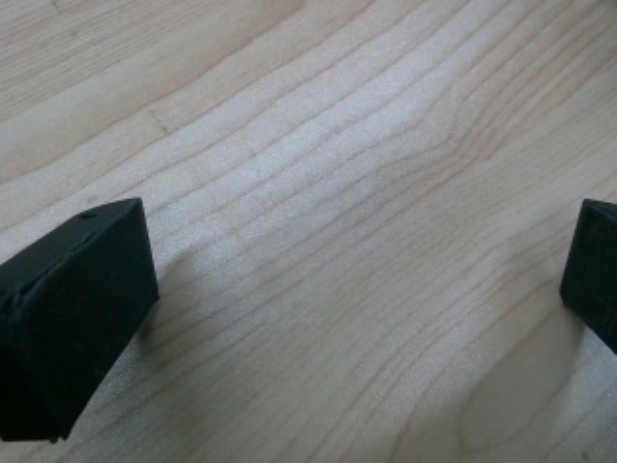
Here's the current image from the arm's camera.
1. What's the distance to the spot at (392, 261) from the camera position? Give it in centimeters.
10.8 cm.
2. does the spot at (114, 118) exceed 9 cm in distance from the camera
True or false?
True.
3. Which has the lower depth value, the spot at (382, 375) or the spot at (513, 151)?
The spot at (382, 375).
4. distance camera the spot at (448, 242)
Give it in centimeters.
11.0 cm.
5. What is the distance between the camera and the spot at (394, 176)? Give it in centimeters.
11.6 cm.
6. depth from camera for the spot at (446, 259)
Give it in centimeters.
10.8 cm.
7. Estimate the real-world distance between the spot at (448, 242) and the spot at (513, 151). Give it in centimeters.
3.6 cm.
